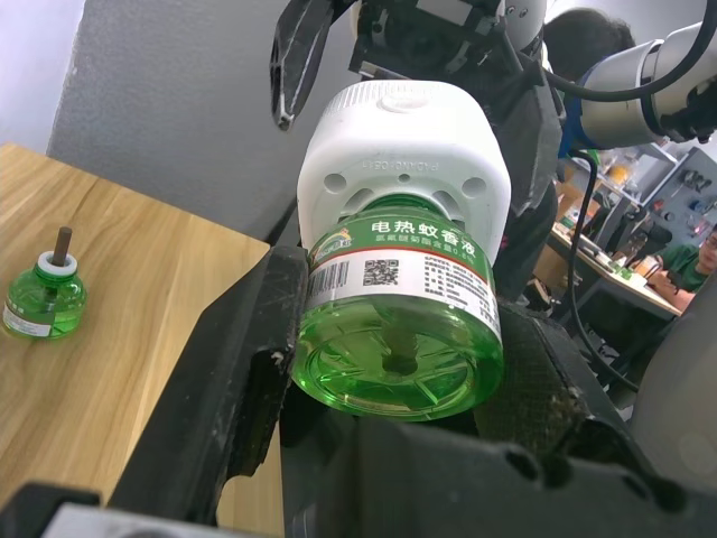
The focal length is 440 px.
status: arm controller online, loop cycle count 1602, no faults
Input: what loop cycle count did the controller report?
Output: 1602 cycles
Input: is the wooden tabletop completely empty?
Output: No, there's a small green bottle with a dark stick poking out of its top on it.
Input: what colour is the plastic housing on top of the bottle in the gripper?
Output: White
Input: In this picture, how far from the camera is the green bottle at 398,325? Answer in a sentence.
Output: The green bottle at 398,325 has a depth from the camera of 7 cm.
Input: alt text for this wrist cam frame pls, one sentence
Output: A robot gripper holds a white device with a labelled bottle of green liquid attached, next to a wooden table with a second small bottle on it.
